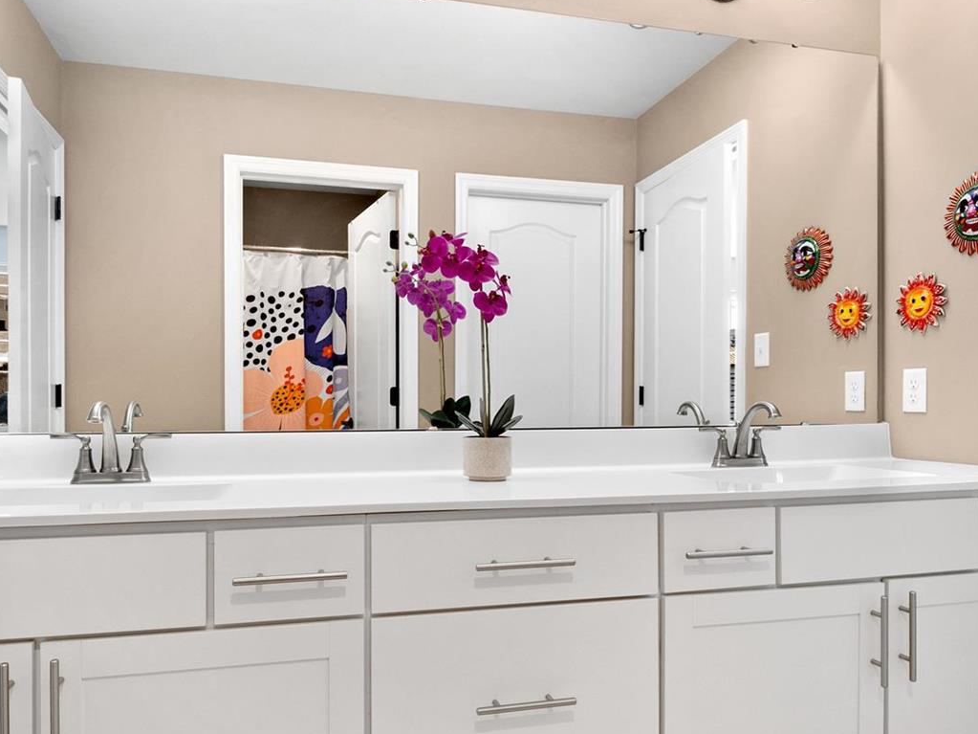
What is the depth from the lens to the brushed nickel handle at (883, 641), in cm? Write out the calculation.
Opposite edges: (881, 595), (881, 688)
Real span across the view ≈ 17.9 cm
Apparent span = 688 - 595 = 93 px
Focal length ≈ 680 px
Depth = focal length * real span / apparent span = 680 * 17.9 / 93 = 130.9 cm
